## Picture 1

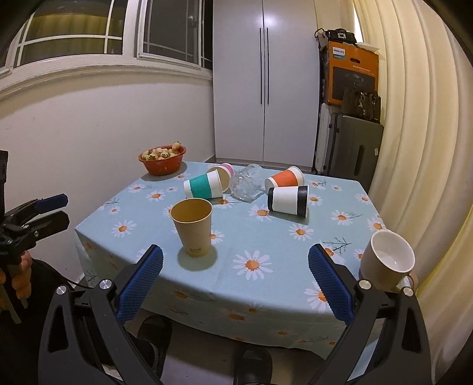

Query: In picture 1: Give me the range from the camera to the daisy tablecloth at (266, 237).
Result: 13.7 inches
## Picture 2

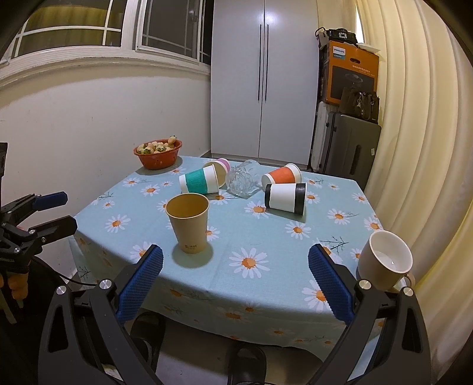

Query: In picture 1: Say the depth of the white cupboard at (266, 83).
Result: 54.6 inches
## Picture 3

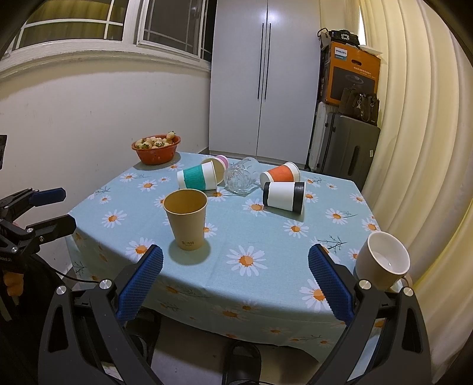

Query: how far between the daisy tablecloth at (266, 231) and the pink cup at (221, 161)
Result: 8.8 inches
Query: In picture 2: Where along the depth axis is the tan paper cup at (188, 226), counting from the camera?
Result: 10.1 inches
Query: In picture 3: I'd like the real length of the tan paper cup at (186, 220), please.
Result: 4.0 inches
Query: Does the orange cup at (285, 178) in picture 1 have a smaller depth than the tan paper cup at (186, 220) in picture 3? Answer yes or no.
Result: no
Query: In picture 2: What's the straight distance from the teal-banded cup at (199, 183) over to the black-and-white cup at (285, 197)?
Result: 8.0 inches
